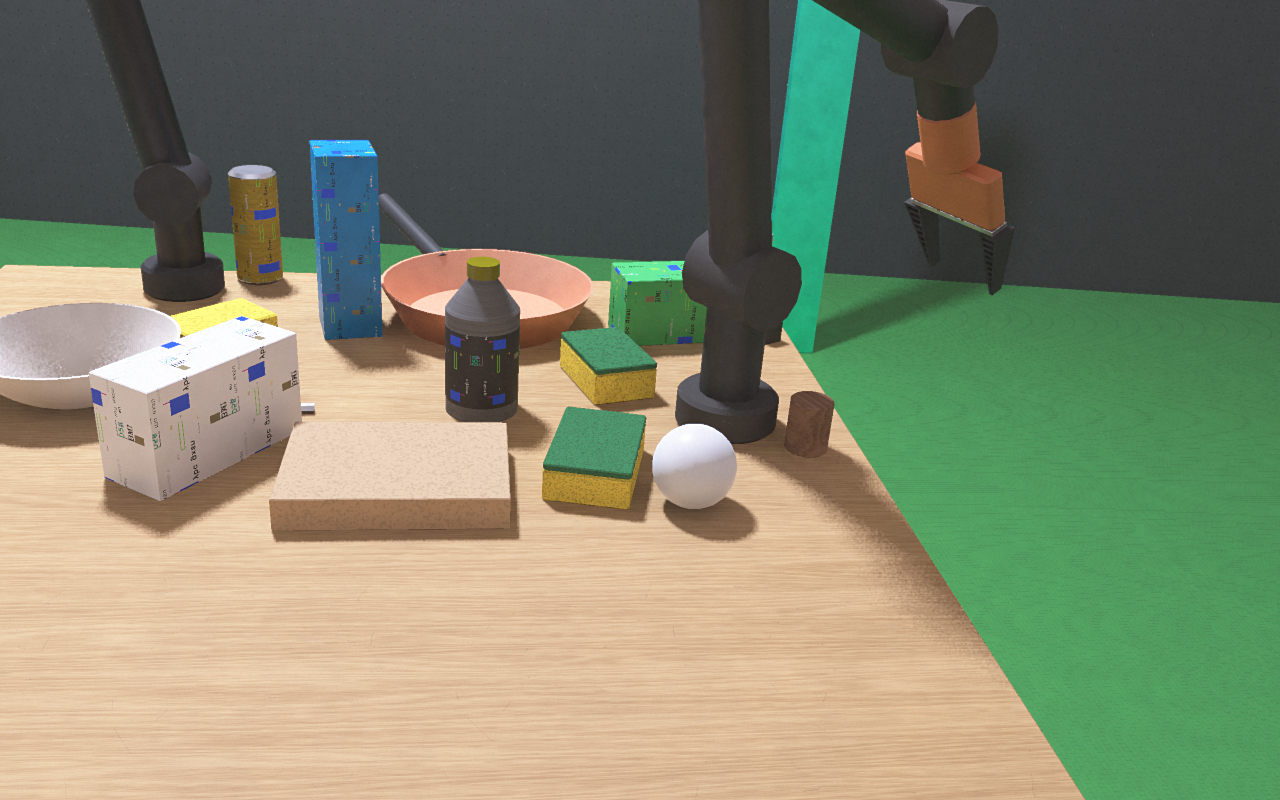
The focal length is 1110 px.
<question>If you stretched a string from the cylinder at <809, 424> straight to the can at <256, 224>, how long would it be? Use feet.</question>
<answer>2.3 feet.</answer>
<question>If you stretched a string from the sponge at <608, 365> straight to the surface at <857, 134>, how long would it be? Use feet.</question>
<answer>11.2 feet.</answer>
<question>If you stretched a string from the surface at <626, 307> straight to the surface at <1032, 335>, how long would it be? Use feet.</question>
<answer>10.2 feet.</answer>
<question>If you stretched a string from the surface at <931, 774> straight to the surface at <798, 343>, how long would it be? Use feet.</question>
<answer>10.0 feet.</answer>
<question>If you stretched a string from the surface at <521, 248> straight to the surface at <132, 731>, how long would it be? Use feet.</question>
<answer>12.7 feet.</answer>
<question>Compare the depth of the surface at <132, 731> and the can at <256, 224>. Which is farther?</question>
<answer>The can at <256, 224>.</answer>
